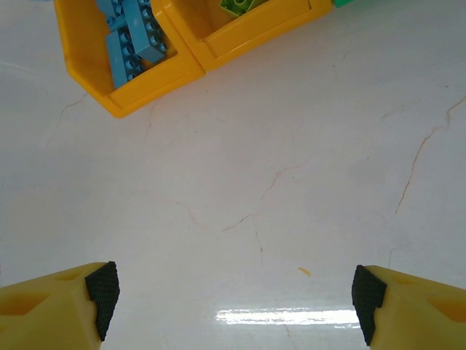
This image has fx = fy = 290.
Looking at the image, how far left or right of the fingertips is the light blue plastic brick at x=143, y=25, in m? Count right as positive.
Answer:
-0.096
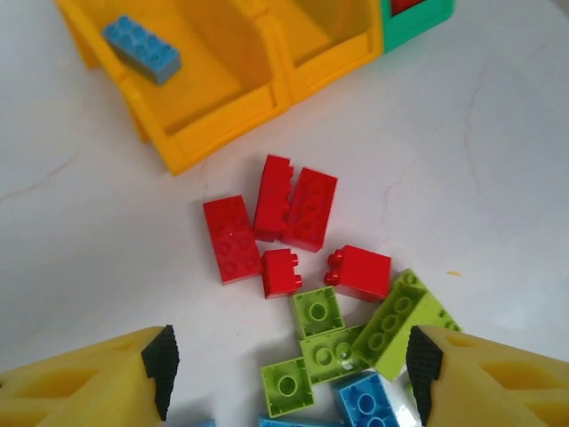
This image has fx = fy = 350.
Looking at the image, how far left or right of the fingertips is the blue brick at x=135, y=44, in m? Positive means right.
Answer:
-0.136
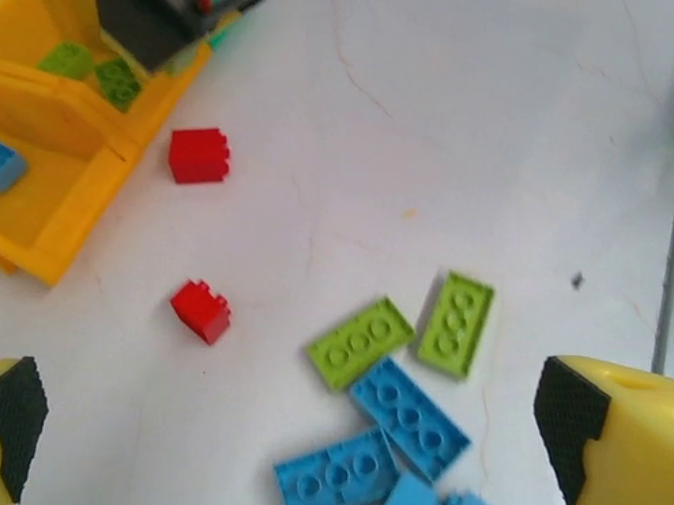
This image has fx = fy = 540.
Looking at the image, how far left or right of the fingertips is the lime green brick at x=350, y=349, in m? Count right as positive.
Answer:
+0.043
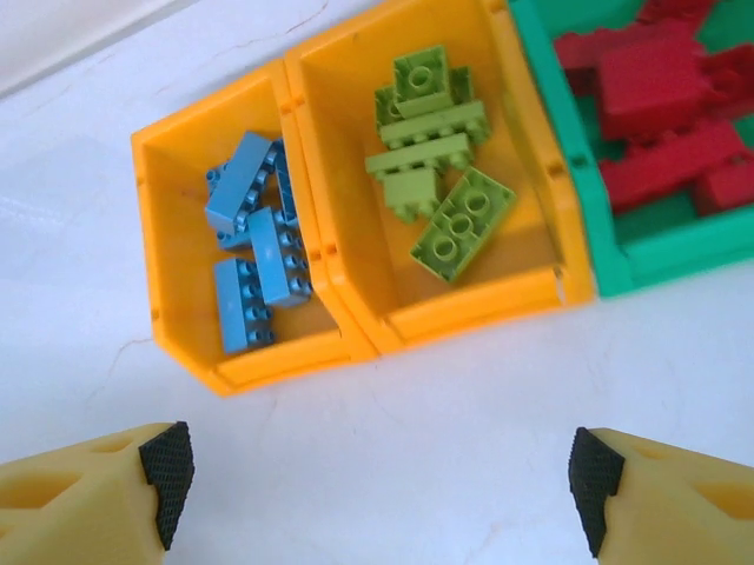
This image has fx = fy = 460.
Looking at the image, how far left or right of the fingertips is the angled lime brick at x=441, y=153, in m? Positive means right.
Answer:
+0.035
